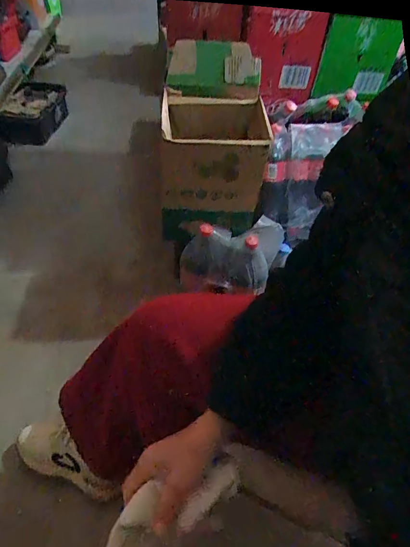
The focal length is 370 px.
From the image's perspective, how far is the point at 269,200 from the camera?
909 millimetres

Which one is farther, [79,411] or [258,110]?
[258,110]

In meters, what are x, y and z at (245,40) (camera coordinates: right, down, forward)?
(0.087, -0.503, 0.802)

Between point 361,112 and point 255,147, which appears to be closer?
point 255,147

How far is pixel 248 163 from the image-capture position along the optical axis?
0.768 meters

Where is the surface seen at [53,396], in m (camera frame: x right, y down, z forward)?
(-0.460, 0.373, 1.127)

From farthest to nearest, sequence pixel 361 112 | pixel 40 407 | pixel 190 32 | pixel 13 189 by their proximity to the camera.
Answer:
pixel 13 189, pixel 40 407, pixel 361 112, pixel 190 32

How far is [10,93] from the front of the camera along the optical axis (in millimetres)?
1404

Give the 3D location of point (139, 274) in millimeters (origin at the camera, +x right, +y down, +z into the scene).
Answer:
(-206, 2, 1165)

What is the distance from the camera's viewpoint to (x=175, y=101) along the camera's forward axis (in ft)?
2.816

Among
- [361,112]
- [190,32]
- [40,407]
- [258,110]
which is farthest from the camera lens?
[40,407]

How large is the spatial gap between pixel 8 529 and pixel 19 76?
1.489 metres

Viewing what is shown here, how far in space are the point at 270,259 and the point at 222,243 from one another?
0.405 feet

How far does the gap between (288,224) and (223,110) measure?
0.318 metres

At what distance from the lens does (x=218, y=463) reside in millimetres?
399

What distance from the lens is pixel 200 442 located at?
38.9 centimetres

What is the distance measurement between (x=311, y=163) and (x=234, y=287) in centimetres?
35.2

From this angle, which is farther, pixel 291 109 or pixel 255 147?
pixel 291 109

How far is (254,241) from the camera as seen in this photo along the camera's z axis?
803 millimetres

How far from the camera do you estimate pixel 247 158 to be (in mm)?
753

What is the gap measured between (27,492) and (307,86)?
1210mm

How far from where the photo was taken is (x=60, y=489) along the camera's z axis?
0.814 m

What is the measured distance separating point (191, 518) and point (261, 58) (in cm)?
90.3
